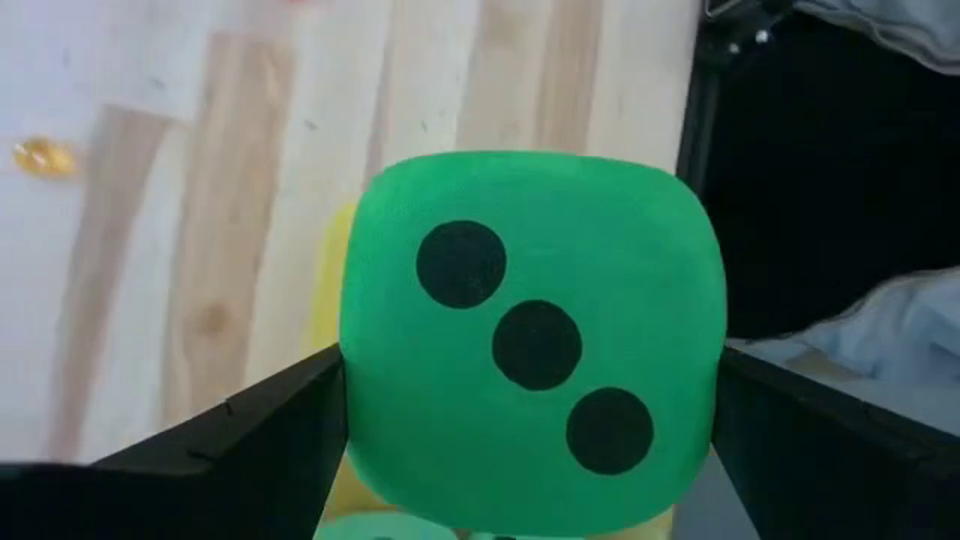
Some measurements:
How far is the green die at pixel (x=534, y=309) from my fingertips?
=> The green die at pixel (x=534, y=309) is located 21 mm from the end effector's fingertips.
